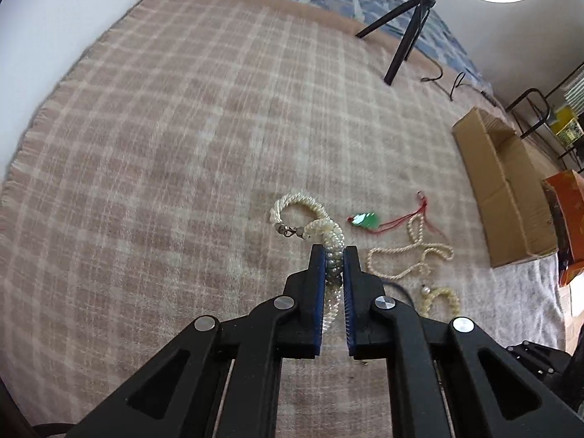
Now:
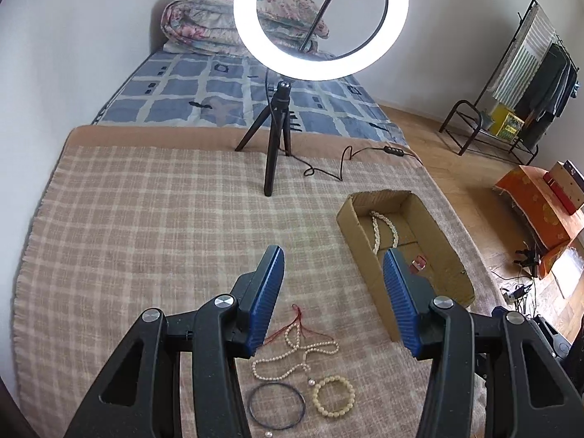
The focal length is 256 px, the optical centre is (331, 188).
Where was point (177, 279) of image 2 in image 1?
[288, 127]
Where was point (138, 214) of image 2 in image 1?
[243, 54]
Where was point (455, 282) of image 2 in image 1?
[539, 230]
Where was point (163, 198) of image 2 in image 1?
[277, 49]
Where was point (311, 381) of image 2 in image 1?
[426, 289]
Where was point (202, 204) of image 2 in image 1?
[323, 66]
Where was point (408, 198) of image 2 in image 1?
[510, 137]
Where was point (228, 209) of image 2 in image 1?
[352, 80]
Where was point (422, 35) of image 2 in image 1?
[513, 14]
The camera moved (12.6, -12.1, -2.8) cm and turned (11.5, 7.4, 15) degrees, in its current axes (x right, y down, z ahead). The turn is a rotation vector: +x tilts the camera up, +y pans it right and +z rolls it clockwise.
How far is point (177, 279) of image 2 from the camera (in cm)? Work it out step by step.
Same point in image 1: (288, 127)
Lens distortion: too large to triangulate
Depth by eye ≈ 29.3 cm
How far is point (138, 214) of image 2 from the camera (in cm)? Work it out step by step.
Same point in image 1: (243, 54)
Lens distortion: too large to triangulate
Depth by eye ≈ 32.9 cm
